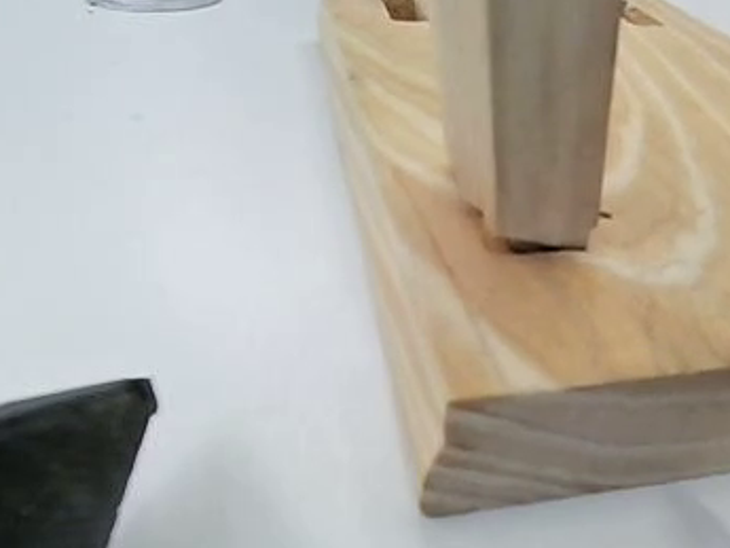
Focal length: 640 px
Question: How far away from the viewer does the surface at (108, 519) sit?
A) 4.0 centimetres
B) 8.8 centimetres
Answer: B

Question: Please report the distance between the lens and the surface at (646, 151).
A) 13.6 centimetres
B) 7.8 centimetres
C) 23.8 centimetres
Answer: A

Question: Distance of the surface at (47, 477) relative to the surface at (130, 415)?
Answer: 1.6 centimetres

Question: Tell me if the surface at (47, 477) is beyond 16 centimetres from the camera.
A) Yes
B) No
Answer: B

